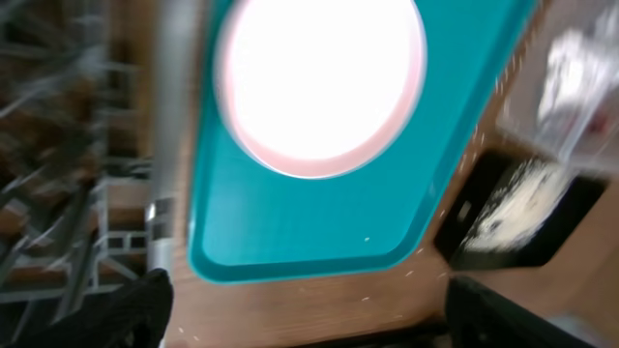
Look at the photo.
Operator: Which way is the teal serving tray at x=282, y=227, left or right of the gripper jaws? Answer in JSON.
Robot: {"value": "left"}
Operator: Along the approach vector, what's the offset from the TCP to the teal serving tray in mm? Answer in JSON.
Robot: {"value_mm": 222}
